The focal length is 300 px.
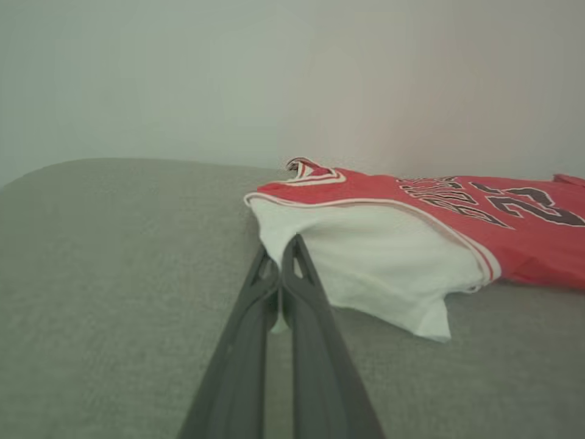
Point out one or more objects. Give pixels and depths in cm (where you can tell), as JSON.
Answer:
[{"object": "pale wall", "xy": [191, 79], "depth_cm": 44.2}, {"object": "jersey", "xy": [375, 263]}]

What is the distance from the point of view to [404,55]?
1.366ft

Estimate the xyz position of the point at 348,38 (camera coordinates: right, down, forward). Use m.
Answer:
(0.076, -0.245, 0.409)

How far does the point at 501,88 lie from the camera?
43.1cm

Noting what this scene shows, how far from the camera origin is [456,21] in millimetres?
392

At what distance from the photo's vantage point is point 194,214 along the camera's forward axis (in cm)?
23.5

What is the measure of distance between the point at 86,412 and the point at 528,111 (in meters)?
0.597

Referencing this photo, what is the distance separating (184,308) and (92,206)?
0.491ft

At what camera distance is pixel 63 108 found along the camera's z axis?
47.0 cm

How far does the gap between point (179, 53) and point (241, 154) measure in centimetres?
17.0

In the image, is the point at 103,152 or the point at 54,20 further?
the point at 103,152

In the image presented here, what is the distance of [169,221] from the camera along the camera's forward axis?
0.738 ft

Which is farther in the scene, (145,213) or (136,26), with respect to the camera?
(136,26)

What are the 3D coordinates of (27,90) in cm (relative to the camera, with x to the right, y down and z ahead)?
(-43.5, -21.3, 45.4)

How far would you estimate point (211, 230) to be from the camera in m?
0.219

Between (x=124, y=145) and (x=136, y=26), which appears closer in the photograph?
(x=136, y=26)

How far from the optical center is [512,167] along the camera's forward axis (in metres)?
0.489

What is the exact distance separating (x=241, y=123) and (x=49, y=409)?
432 millimetres
